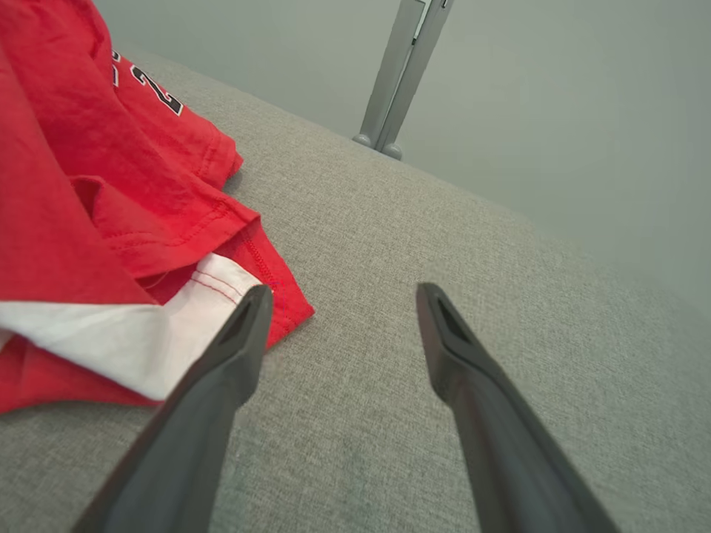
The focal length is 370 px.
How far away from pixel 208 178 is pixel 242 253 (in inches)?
1.97

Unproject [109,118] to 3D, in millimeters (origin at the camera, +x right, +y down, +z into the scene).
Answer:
(-108, -66, 153)

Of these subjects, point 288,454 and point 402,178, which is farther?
point 402,178

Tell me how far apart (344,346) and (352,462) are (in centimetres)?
5.3

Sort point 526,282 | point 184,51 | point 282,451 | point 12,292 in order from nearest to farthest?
point 12,292 → point 282,451 → point 526,282 → point 184,51

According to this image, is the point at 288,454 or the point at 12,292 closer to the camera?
the point at 12,292

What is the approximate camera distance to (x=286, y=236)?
0.739 ft

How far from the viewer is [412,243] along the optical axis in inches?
10.36

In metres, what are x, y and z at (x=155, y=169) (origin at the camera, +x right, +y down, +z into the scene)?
(-0.096, -0.047, 0.169)

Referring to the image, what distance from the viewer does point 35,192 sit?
10.7 cm

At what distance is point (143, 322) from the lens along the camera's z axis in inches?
4.88

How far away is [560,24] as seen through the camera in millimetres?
513

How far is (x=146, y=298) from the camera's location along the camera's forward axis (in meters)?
0.125

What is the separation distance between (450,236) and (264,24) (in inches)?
21.84

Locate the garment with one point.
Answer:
(5, 185)

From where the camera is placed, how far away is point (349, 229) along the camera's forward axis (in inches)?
9.85

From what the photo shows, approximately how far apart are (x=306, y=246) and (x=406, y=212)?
0.103 meters

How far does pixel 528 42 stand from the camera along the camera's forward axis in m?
0.535
